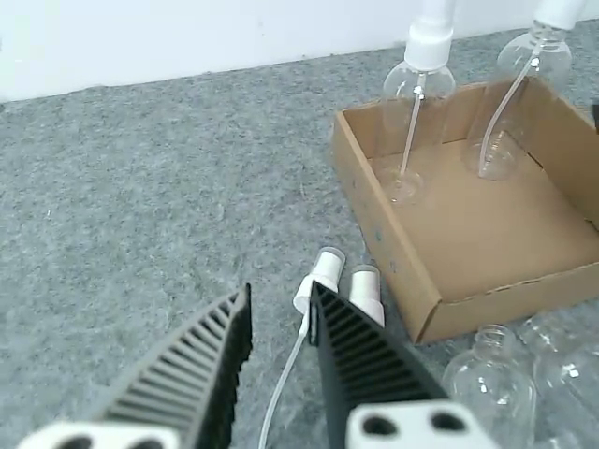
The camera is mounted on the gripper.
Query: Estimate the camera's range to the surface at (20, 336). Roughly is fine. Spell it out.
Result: thirty-one centimetres
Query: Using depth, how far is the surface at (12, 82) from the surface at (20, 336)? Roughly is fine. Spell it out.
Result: thirty-two centimetres
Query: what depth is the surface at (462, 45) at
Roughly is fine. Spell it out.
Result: fifty-one centimetres
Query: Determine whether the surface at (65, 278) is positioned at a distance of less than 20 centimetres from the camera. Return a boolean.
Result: false
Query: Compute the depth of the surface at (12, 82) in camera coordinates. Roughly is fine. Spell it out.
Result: forty-eight centimetres
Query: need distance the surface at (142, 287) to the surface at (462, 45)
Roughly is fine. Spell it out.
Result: forty-five centimetres
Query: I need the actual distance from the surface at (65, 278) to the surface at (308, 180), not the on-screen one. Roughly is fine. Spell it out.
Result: twenty-one centimetres
